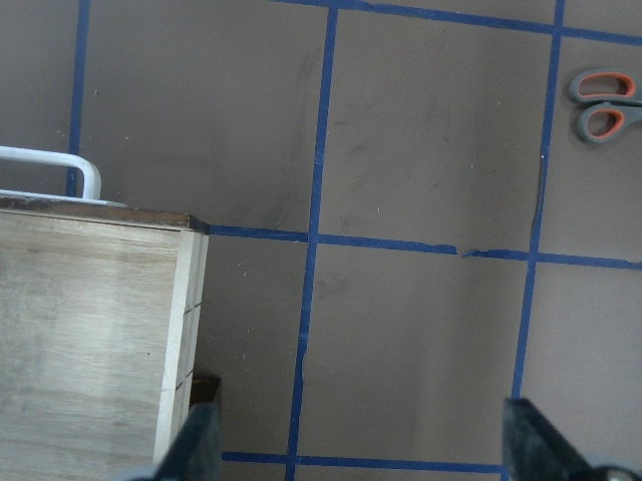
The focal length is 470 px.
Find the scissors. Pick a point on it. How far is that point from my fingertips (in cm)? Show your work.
Where the fingertips would meet: at (357, 410), depth ≈ 16.0 cm
Scissors: at (616, 109), depth ≈ 48.3 cm
Forward = object depth - fingertip depth = 48.3 - 16.0 = 32.3 cm
Right of the fingertips ≈ 29.4 cm
Down from the fingertips ≈ -19.7 cm
Distance = sqrt(forward^2 + right^2 + down^2) = sqrt(32.3^2 + 29.4^2 + (-19.7)^2) = 47.9 cm
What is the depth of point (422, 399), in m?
0.50
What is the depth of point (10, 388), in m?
0.35
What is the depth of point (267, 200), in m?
0.47
